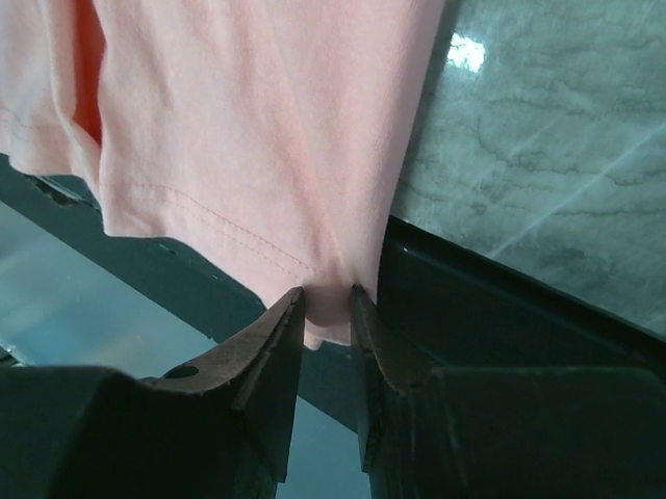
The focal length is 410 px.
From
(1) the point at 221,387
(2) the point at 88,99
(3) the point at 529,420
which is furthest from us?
(2) the point at 88,99

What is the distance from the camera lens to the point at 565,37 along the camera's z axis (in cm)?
8.1

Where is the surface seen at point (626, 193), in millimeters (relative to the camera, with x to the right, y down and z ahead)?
(63, -12, 90)

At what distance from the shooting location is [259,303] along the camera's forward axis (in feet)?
0.60

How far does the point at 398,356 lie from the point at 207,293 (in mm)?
142

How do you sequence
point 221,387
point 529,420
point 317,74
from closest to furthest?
1. point 529,420
2. point 221,387
3. point 317,74

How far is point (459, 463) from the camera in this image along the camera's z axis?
31 mm

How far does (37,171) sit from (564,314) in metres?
0.23

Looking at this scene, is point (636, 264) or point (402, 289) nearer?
point (636, 264)

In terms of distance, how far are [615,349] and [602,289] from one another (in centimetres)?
2.0

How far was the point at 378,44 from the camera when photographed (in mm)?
93

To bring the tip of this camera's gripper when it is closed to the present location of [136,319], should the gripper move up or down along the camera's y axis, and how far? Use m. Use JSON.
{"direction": "down", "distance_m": 0.031}

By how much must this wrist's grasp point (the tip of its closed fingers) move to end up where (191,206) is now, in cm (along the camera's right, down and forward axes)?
(-5.6, -3.5, 1.7)

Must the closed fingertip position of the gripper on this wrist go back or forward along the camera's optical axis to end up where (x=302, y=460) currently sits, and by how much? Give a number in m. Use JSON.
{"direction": "forward", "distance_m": 0.102}

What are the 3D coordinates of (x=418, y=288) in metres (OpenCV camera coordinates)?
(0.026, 0.014, 0.135)

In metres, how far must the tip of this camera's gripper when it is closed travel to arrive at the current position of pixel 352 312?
0.01

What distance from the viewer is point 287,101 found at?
0.12 metres

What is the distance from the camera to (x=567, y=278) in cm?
10.7

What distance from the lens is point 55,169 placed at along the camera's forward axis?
19.8 centimetres

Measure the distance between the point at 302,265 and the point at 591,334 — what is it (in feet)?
0.30

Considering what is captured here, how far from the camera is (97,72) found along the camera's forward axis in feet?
0.48

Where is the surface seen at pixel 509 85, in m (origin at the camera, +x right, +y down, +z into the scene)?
(0.038, -0.036, 0.091)

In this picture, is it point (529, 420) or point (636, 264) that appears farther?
point (636, 264)

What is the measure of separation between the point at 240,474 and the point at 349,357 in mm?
100

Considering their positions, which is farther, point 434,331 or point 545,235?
point 434,331

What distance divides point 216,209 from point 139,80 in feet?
0.17

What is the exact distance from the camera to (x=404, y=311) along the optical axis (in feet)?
0.47
